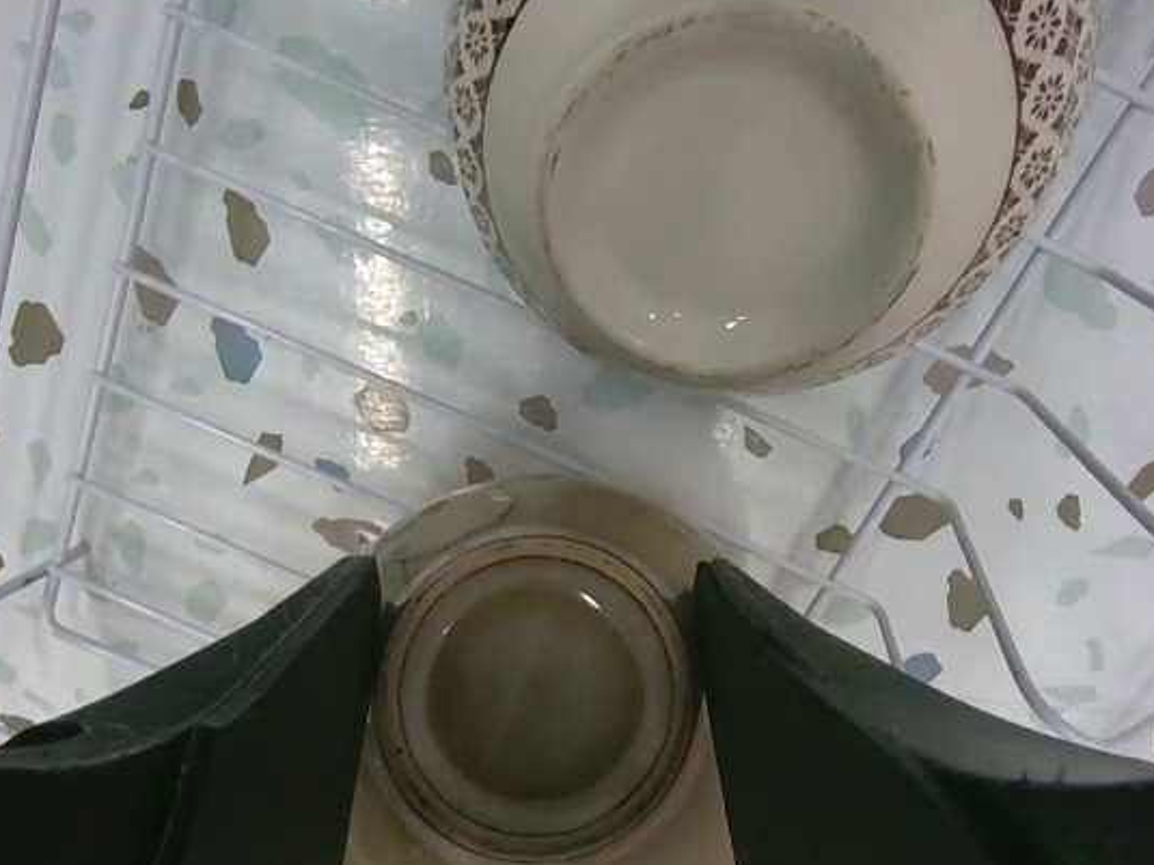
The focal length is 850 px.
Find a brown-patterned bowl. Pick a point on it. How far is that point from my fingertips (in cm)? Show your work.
Where the fingertips would meet: at (535, 579), depth ≈ 14.9 cm
Brown-patterned bowl: at (745, 162), depth ≈ 10.6 cm
Ahead = object depth - fingertip depth = 10.6 - 14.9 = -4.3 cm
Right of the fingertips ≈ 2.7 cm
Down from the fingertips ≈ -5.7 cm
Distance = √(ahead² + right² + down²) = √((-4.3)² + 2.7² + (-5.7)²) = 7.6 cm
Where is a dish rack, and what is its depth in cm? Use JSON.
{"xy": [380, 376], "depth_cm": 22.5}
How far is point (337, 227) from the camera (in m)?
0.210
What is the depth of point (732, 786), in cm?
11.8
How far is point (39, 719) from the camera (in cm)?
27.7
